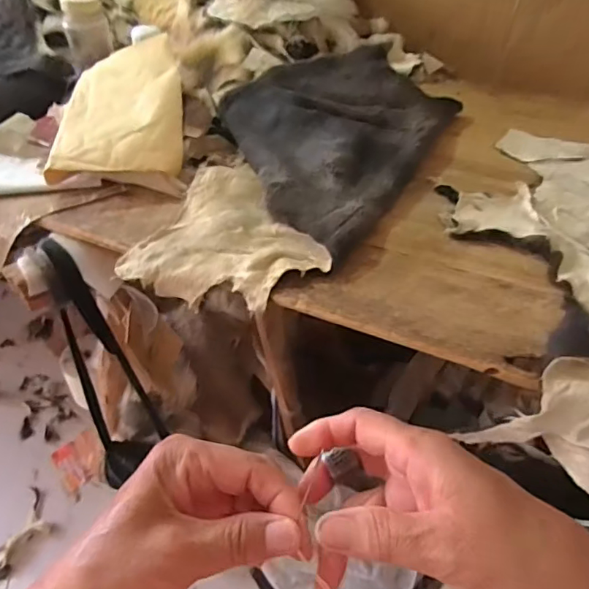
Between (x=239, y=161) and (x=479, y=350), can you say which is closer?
(x=479, y=350)

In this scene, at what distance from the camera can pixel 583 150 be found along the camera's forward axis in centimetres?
79.8

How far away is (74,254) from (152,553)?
586mm

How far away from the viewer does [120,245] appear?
682 millimetres

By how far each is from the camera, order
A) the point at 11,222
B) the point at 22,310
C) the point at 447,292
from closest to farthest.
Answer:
the point at 447,292
the point at 11,222
the point at 22,310

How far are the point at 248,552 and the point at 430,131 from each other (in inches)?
28.64

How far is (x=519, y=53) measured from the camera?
0.96 m

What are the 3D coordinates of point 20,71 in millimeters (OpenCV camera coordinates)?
(-505, -411, 944)

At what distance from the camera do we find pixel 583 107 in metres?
0.92

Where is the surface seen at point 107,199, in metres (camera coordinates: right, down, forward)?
(-0.276, -0.141, 0.756)

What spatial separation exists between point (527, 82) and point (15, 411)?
1.53 meters

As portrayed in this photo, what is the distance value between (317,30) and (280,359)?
2.055 feet

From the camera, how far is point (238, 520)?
22.5cm

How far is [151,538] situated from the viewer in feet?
0.71

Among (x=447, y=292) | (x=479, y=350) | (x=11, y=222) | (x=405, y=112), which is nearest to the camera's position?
(x=479, y=350)

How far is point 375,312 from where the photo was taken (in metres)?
0.59

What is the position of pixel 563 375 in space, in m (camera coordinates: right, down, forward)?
(0.271, 0.082, 0.515)

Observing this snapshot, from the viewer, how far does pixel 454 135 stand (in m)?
0.88

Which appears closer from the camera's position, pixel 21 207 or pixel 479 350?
pixel 479 350

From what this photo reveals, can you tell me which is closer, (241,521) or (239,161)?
(241,521)

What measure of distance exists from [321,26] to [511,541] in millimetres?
962

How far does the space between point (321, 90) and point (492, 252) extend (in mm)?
401

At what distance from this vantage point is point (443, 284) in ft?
2.05
